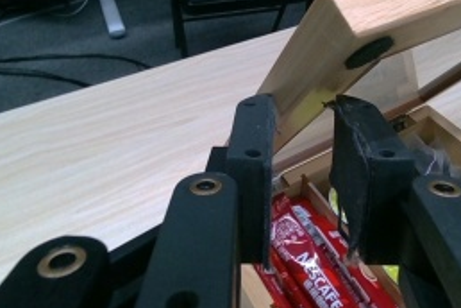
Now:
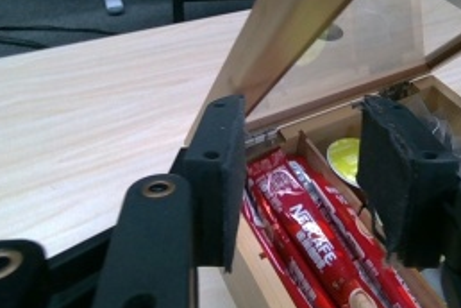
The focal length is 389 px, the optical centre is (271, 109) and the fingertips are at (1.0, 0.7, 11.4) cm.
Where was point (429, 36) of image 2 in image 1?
[422, 71]
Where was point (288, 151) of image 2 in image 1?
[292, 195]
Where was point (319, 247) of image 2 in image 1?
[325, 296]
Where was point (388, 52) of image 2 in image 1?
[383, 89]
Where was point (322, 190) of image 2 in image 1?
[325, 235]
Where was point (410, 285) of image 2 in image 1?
out of view
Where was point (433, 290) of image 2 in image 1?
out of view
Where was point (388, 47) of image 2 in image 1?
[383, 84]
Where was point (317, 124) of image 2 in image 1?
[318, 166]
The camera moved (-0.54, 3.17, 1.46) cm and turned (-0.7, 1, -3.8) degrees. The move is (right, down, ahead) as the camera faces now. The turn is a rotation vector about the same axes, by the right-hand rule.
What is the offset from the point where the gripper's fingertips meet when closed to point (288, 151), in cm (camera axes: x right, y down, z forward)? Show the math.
In image 1: (292, 195)
Lens distortion: small
Corrected for the turn = (292, 195) rotated by (0.7, -1, 3.8) degrees = (280, 191)
Disparity in y = 191 − 151 = 40 px
Pixels from centre = 191 − 109 = 82 px
Depth = (focal length × move down − pixels from centre × move ahead) ÷ disparity = (389 × 3.17 − 82 × 1.46) ÷ 40 = (1233.13 − 119.72) ÷ 40 = 1113.41 ÷ 40 = 27.8 cm
Right of the camera = (x − centre x) × depth ÷ focal length = (288 − 271) × 27.8 ÷ 389 = 1.2 cm
Down from the camera = (y − centre y) × depth ÷ focal length = (151 − 109) × 27.8 ÷ 389 = 3.0 cm
From the fingertips = (right, down, depth) − fingertips = (1.2, 3.0, 27.8) − (1.0, 0.7, 11.4) = (0.2, 2.3, 16.4) cm
If I closed now, would that point be between the fingertips? no
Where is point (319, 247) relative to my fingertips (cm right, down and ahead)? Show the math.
In image 1: (325, 296)
Lens distortion: small
Corrected for the turn = (325, 296) rotated by (0.7, -1, 3.8) degrees = (306, 293)
Disparity in y = 293 − 247 = 46 px
Pixels from centre = 293 − 109 = 184 px
Depth = (focal length × move down − pixels from centre × move ahead) ÷ disparity = (389 × 3.17 − 184 × 1.46) ÷ 46 = (1233.13 − 268.64) ÷ 46 = 964.49 ÷ 46 = 21.0 cm
Right of the camera = (x − centre x) × depth ÷ focal length = (319 − 271) × 21.0 ÷ 389 = 2.6 cm
Down from the camera = (y − centre y) × depth ÷ focal length = (247 − 109) × 21.0 ÷ 389 = 7.4 cm
From the fingertips = (right, down, depth) − fingertips = (2.6, 7.4, 21.0) − (1.0, 0.7, 11.4) = (1.6, 6.7, 9.6) cm
If I closed now, would that point be between the fingertips? no
